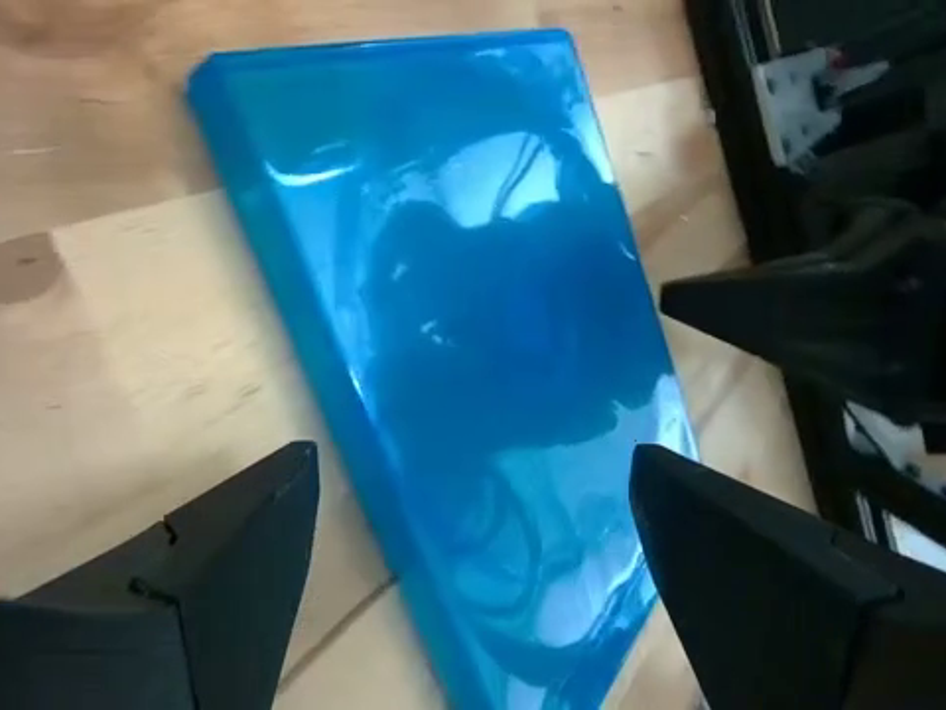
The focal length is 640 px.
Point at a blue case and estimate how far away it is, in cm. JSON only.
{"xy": [408, 148], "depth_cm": 14.6}
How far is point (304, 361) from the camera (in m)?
0.127
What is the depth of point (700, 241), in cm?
29.3
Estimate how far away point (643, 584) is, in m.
0.188
